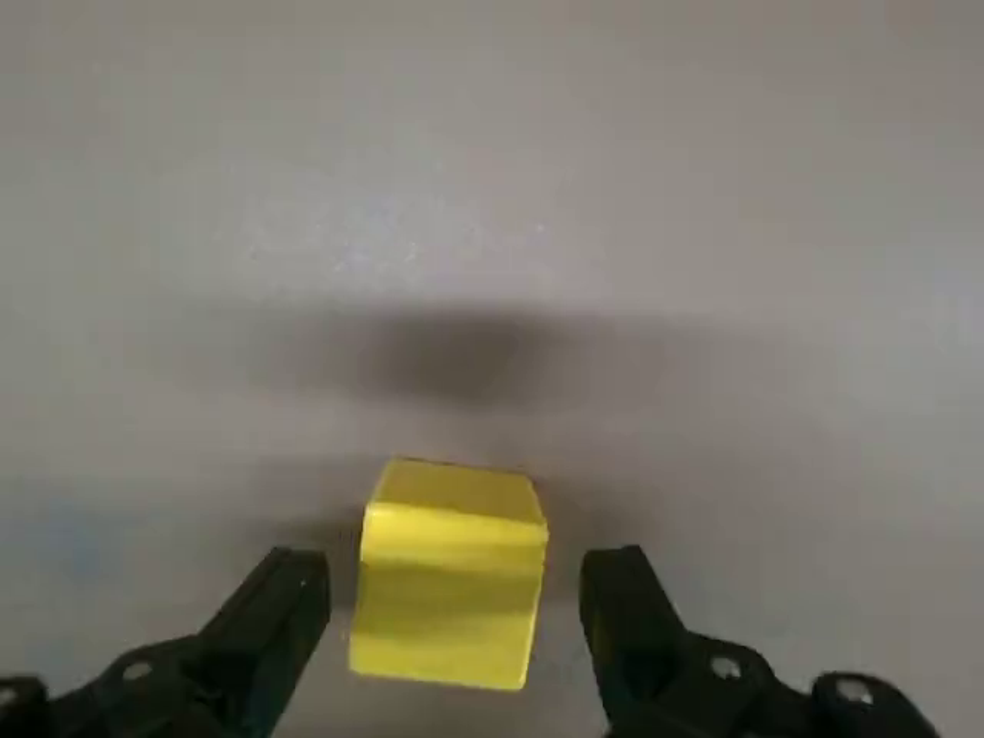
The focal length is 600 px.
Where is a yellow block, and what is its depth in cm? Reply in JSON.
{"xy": [452, 540], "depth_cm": 15.7}
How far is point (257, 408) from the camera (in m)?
0.197
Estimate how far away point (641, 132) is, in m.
0.195
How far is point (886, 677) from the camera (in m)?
0.223
